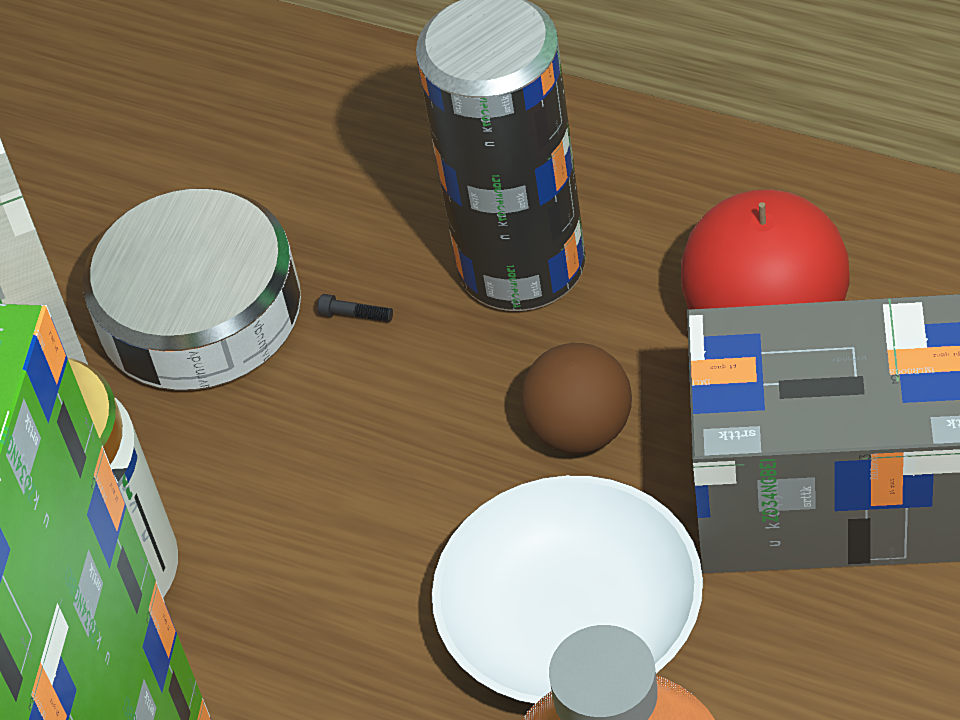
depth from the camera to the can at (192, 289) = 40 inches.
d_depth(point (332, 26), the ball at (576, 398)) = 8 inches.
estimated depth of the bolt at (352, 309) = 41 inches.
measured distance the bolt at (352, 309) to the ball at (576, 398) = 5 inches.
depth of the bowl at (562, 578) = 37 inches.
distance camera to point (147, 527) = 37 inches.
